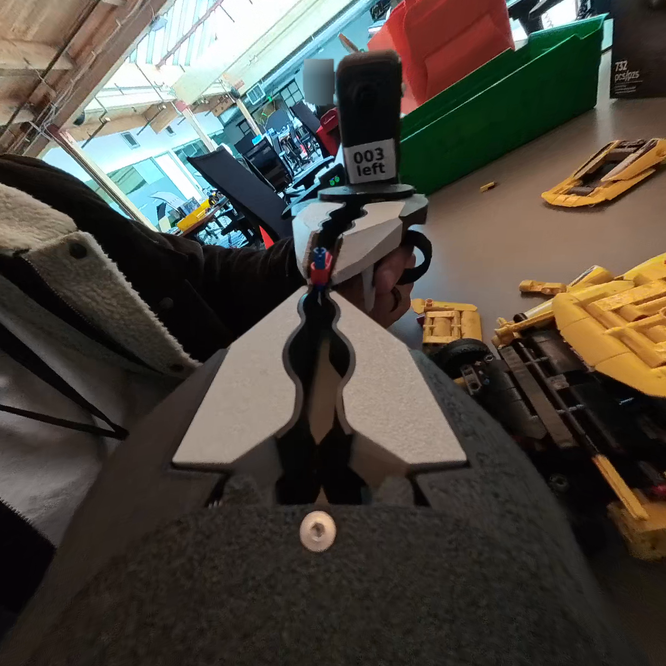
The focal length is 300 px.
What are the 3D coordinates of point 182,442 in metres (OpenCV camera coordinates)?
(-0.034, 0.025, 0.068)

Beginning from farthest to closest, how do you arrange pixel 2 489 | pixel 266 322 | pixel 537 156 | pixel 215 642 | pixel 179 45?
pixel 179 45 > pixel 537 156 > pixel 2 489 > pixel 266 322 > pixel 215 642

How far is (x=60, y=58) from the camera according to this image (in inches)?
152.42

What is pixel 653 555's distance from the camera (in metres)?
0.130

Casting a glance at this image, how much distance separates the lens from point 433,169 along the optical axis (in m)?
0.496

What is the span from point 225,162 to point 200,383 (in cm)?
141.0

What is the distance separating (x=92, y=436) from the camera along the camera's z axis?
283mm

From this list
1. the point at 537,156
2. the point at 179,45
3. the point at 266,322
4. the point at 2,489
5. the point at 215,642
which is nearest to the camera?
the point at 215,642

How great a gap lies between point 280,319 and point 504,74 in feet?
2.433

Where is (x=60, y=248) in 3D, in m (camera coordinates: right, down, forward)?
(-0.235, -0.074, 0.250)

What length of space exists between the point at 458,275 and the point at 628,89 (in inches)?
14.22

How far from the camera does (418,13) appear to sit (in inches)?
30.40

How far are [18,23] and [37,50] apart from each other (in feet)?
1.313

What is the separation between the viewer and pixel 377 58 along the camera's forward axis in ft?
0.614

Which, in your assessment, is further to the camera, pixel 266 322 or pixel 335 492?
pixel 335 492

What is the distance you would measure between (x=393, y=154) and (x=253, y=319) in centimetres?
27.2

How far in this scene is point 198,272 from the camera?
15.66 inches

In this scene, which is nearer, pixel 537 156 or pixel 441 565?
pixel 441 565

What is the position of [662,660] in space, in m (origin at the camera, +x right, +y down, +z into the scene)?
(0.120, 0.120, 0.119)

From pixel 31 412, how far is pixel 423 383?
324mm

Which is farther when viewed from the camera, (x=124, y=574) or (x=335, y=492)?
(x=335, y=492)

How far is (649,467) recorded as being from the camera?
116 mm

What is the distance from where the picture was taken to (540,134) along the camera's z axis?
0.463 meters
